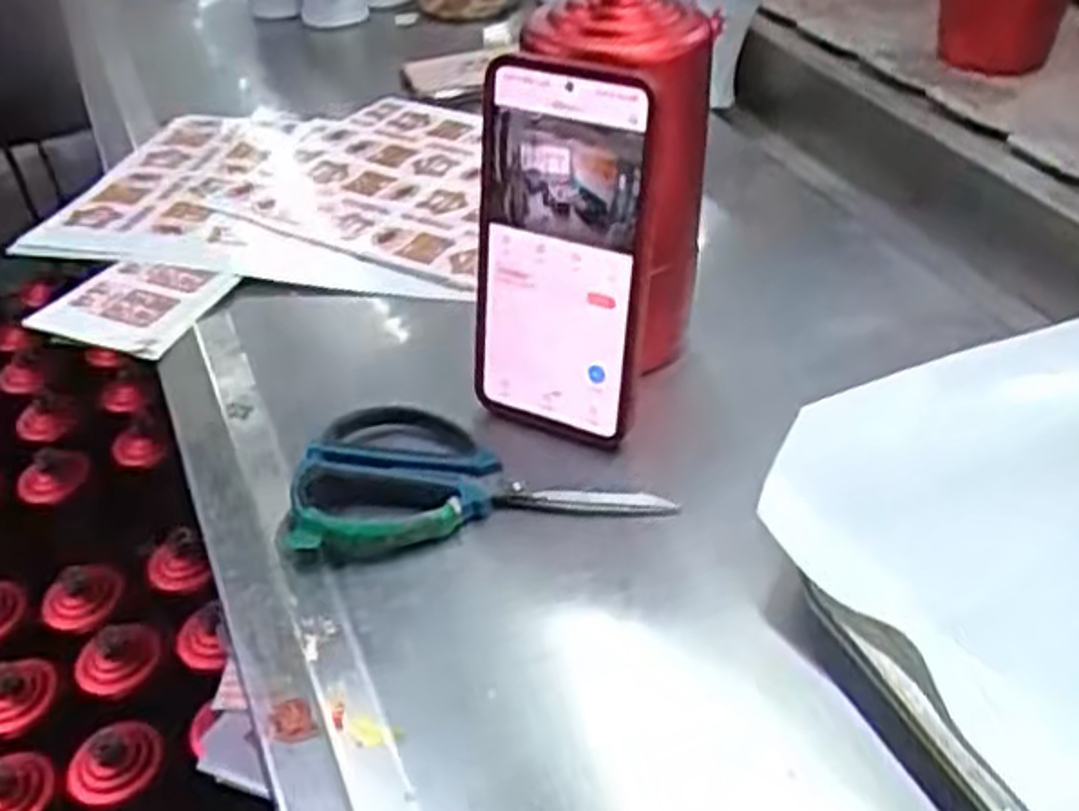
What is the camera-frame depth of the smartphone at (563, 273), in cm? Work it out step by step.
Edges: (573, 63), (551, 431)
True span across the line of sight ≈ 16.4 cm
Apparent span = √((573 − 551)² + (431 − 63)²) = 369 px
Focal length ≈ 1120 px
Depth = focal length × true span / apparent span = 1120 × 16.4 / 369 = 49.8 cm
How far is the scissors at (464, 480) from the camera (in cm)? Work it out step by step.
Edges: (290, 549), (658, 497)
True span across the line of sight ≈ 16.6 cm
Apparent span = √((658 − 290)² + (549 − 497)²) = 372 px
Depth = focal length × true span / apparent span = 1120 × 16.6 / 372 = 50.0 cm
